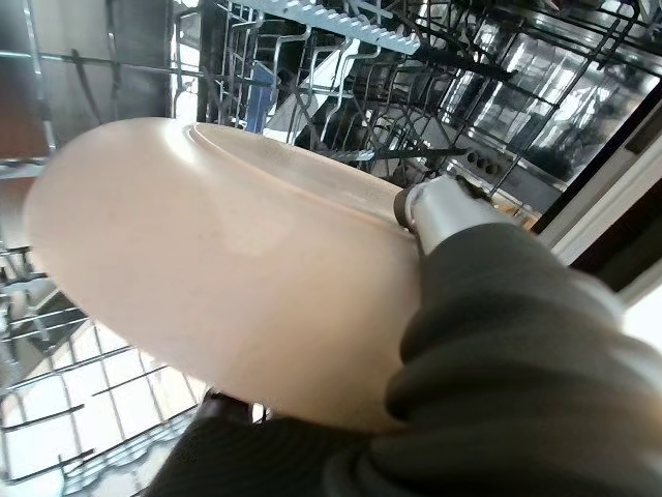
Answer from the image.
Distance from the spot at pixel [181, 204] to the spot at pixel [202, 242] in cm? About 1.3 centimetres.
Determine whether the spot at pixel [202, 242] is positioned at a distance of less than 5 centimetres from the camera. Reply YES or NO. NO.
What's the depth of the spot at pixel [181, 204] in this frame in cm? About 8.4 centimetres.
